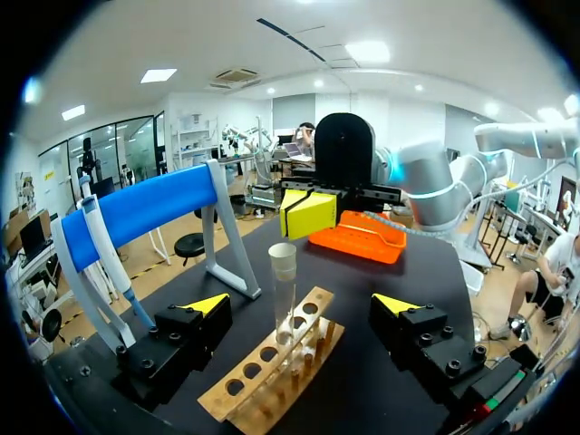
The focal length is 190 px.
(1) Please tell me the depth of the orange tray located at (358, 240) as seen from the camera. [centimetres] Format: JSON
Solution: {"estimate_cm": 48.6}
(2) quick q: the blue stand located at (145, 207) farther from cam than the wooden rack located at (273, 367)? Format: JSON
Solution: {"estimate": true}
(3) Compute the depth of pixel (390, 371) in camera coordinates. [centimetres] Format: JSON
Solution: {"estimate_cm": 21.6}
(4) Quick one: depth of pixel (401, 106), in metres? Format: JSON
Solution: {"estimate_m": 3.727}
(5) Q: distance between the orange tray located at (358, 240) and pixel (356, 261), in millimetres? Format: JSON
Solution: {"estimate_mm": 57}
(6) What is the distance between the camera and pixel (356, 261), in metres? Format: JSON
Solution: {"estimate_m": 0.492}
